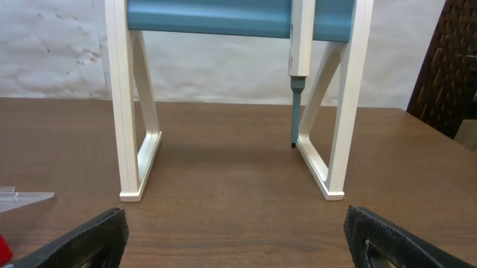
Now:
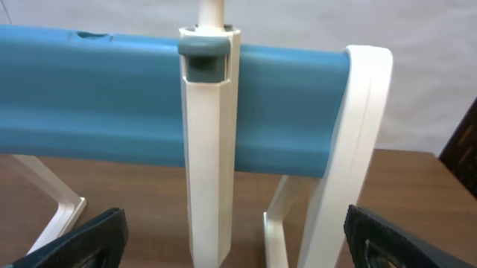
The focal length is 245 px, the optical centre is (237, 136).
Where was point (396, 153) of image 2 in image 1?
[375, 109]
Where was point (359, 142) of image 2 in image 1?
[366, 15]
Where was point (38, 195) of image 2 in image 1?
hidden
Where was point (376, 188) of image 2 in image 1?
[366, 125]
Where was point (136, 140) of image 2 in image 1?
[255, 22]
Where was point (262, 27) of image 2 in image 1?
hidden
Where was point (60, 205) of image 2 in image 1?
[147, 132]
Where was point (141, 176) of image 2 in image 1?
[193, 122]
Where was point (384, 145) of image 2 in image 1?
[366, 104]
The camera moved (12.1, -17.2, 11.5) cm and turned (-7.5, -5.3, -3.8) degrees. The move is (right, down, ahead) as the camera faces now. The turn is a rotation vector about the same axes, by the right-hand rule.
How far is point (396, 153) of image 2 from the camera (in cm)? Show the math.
Match in image 1: (375, 109)
Lens distortion: small
Corrected for the turn = (375, 109) rotated by (7.5, 5.3, 3.8) degrees = (413, 84)
Disparity in y = 84 - 153 = -69 px
Pixels from centre = 84 - 136 = -52 px
Depth = (focal length * move down - pixels from centre * move ahead) / disparity = (245 * (-17.2) - (-52) * 11.5) / (-69) = (-4214 - (-598)) / (-69) = -3616 / (-69) = 52.4 cm
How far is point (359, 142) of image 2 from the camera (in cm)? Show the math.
Match in image 1: (366, 15)
Lens distortion: small
Corrected for the turn = (366, 15) rotated by (7.5, 5.3, 3.8) degrees = (419, -26)
Disparity in y = -26 - 142 = -168 px
Pixels from centre = -26 - 136 = -162 px
Depth = (focal length * move down - pixels from centre * move ahead) / disparity = (245 * (-17.2) - (-162) * 11.5) / (-168) = (-4214 - (-1863)) / (-168) = -2351 / (-168) = 14.0 cm
